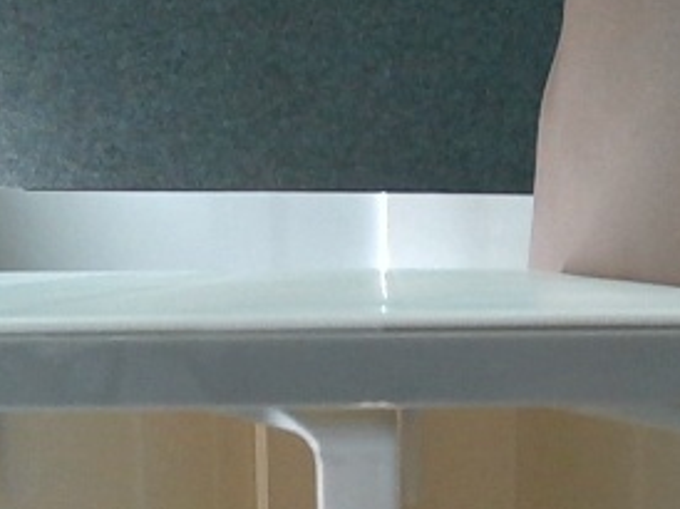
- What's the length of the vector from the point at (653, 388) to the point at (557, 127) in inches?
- 15.3 inches
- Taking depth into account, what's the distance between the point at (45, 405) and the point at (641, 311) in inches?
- 3.2 inches
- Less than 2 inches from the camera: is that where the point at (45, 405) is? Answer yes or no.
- no
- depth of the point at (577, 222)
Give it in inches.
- 17.5 inches
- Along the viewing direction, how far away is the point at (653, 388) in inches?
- 5.1 inches
